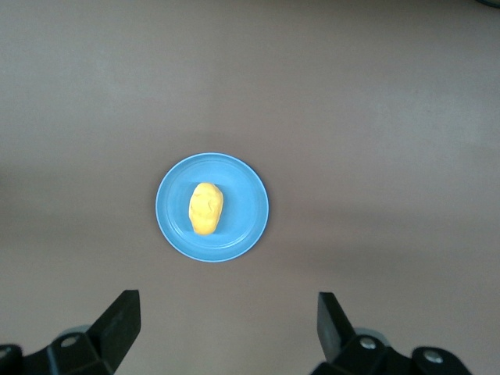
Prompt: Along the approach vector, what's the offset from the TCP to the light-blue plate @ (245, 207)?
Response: Approx. 387 millimeters.

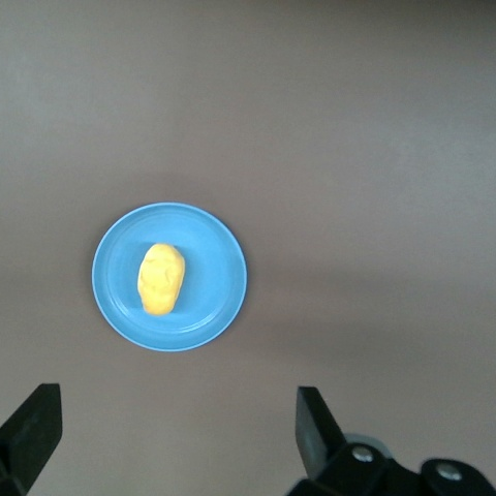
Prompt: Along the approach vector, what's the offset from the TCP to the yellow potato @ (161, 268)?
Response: Approx. 313 millimeters.

